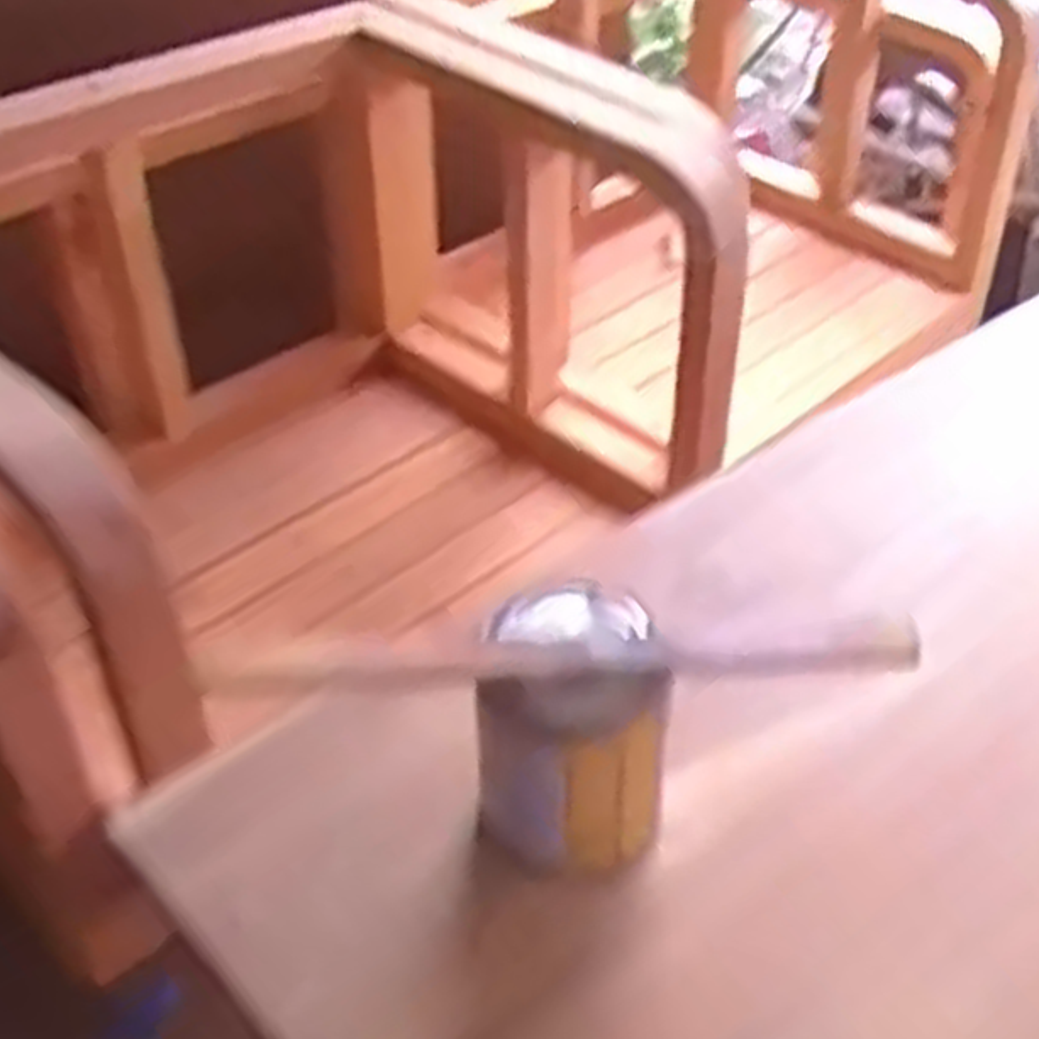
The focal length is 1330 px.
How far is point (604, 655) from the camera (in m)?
0.66
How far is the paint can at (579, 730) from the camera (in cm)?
72.4
